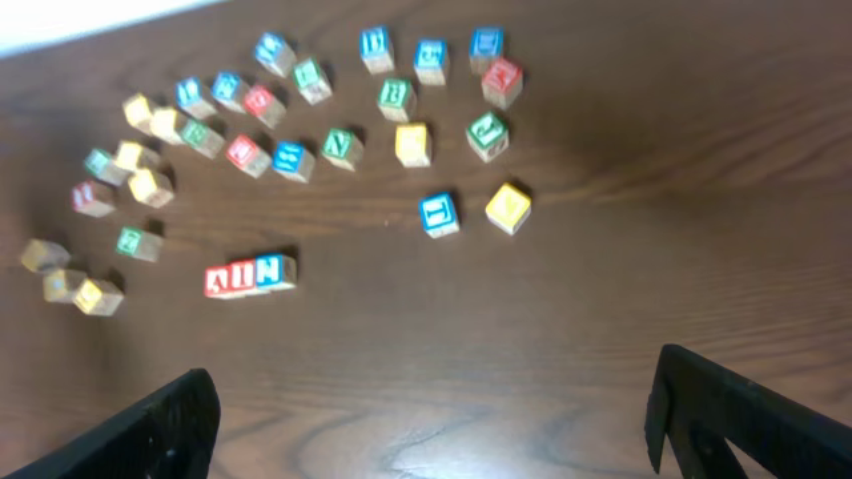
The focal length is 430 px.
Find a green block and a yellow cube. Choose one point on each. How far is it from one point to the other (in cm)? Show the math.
Green block: at (486, 128), depth ≈ 41.2 cm
Yellow cube: at (413, 133), depth ≈ 42.8 cm
Gap in the image plane ≈ 7.0 cm
Depth gap = 42.8 - 41.2 = 1.6 cm
Straight-line distance = √(gap in the image plane² + depth gap²) = √(7.0² + 1.6²) = 7.2 cm
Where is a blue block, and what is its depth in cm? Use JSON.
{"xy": [430, 55], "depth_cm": 44.5}
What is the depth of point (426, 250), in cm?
43.0
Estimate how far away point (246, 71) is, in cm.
54.0
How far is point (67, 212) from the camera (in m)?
0.558
